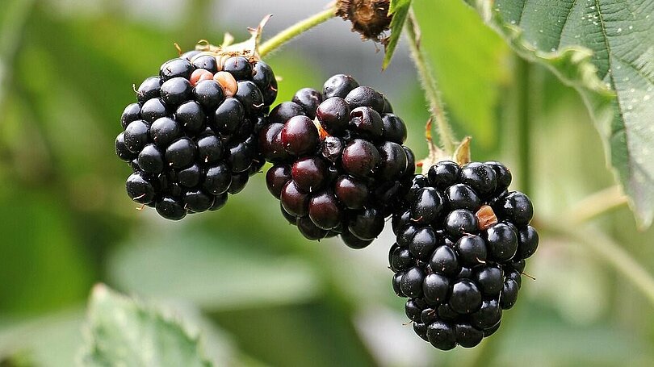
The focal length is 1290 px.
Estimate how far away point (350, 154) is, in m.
0.165
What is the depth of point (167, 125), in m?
0.167
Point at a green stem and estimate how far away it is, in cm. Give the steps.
Location: (429, 85)
Opposite edges: (409, 12), (451, 154)
Apparent size = sqrt((451 - 409)^2 + (154 - 12)^2) = 148 px
Physical size: about 2.1 cm
Depth = focal length * physical size / apparent size = 1290 * 2.1 / 148 = 18.3 cm
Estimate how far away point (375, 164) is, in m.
0.164
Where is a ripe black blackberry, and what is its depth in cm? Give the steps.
Location: (196, 130)
Opposite edges: (148, 204), (259, 28)
Apparent size = sqrt((259 - 148)^2 + (204 - 28)^2) = 208 px
Physical size: about 2.7 cm
Depth = focal length * physical size / apparent size = 1290 * 2.7 / 208 = 16.7 cm
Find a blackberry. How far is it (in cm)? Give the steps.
Location: (459, 251)
Opposite edges: (446, 349), (472, 162)
Apparent size = sqrt((472 - 446)^2 + (349 - 162)^2) = 189 px
Physical size: about 2.4 cm
Depth = focal length * physical size / apparent size = 1290 * 2.4 / 189 = 16.4 cm
